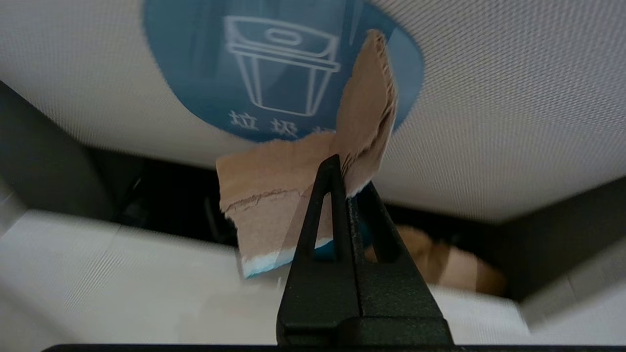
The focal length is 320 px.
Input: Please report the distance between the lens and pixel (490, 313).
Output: around 6.8 in
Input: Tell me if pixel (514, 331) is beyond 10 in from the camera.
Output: no
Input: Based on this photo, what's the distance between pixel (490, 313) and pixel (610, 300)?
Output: around 2.0 in
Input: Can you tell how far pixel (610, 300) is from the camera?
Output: around 5.5 in
